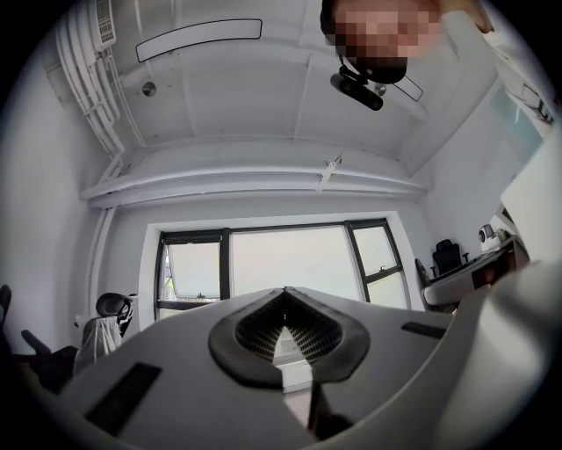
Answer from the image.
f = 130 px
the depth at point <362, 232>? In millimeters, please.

Depth: 1847 mm.

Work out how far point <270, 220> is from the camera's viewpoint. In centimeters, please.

Depth: 149.4 cm.

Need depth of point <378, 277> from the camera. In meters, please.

1.570 m.

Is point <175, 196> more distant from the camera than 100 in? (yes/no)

No.

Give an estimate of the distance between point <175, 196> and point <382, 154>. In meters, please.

About 3.746 m.

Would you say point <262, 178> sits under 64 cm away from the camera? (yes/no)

No.

